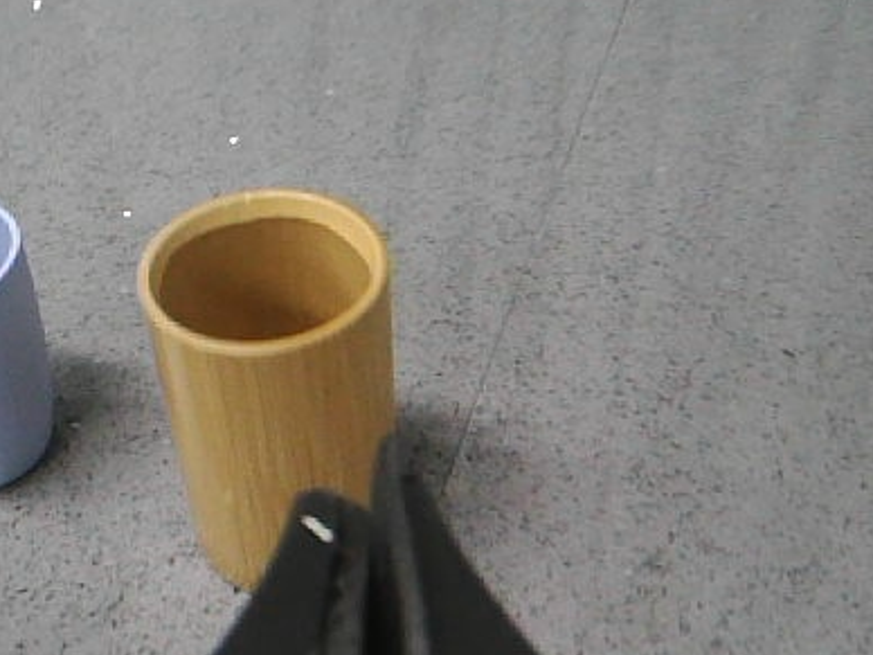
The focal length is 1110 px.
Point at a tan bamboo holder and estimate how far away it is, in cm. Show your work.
Position in the image: (264, 284)
Edges: (167, 409), (390, 355)
Span in the image = √((390 − 167)² + (409 − 355)²) = 229 px
Real span ≈ 7.6 cm
Distance from the camera = focal length × real span ÷ span in the image = 1110 × 7.6 ÷ 229 = 36.8 cm
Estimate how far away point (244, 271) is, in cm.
39.6
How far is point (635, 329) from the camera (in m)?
0.507
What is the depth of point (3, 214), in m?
0.423
